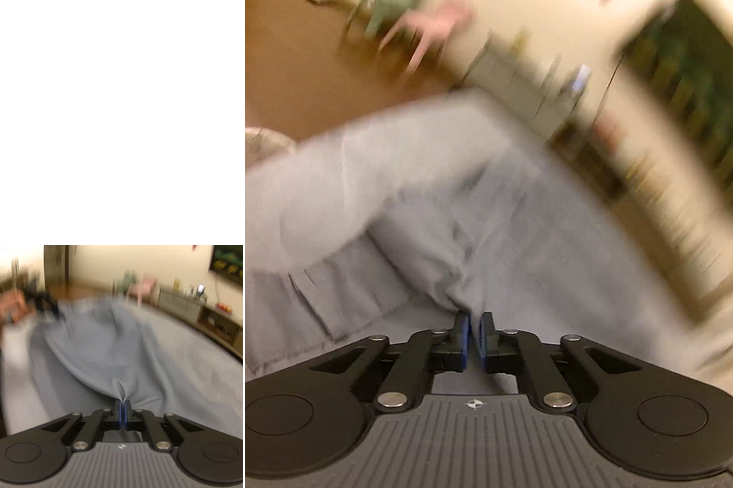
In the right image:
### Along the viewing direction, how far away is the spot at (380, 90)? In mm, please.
1243

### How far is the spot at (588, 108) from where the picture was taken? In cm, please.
160.3

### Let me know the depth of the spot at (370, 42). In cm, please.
150.9

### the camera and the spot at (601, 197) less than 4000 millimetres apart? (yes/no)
yes

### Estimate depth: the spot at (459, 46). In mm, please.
1719

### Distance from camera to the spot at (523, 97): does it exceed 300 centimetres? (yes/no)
no

